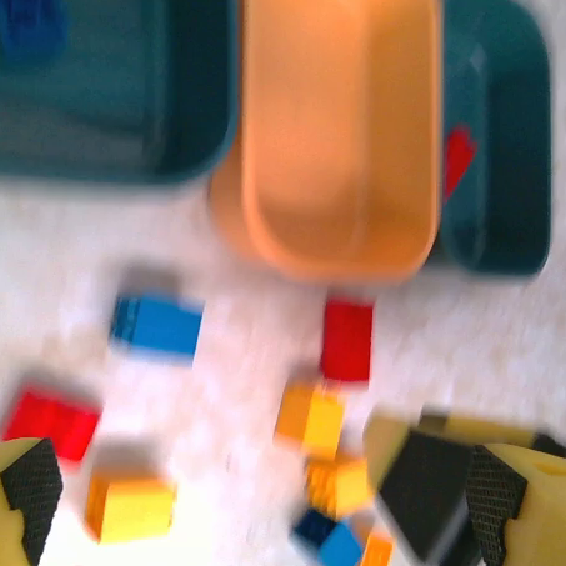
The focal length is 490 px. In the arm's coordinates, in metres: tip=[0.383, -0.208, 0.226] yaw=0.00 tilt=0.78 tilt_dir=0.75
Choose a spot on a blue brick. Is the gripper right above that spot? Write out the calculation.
Blue brick: at (24, 18)
Spot straight below the gripper: (34, 363)
Error right in the picture: about -0.016 m
Error up in the picture: about 0.172 m
Picture right, in the arm's axes = (cos(yaw), sin(yaw)) = (cos(0.00), sin(0.00)) = (1.000, 0.000)
Picture up, in the arm's axes = (-sin(yaw), cos(yaw)) = (0.000, 1.000)
Move = error right * picture right + error up * picture up = -0.016 * (1.000, 0.000) + 0.172 * (0.000, 1.000) = (-0.016, 0.172) m
New position = tip + move = (0.383, -0.208) + (-0.016, 0.172) = (0.367, -0.036) m
Length of the move = sqrt((-0.016)^2 + 0.172^2) = 0.173 m
Lined up (within 0.02 m)? 0.173 >= 0.02, so no
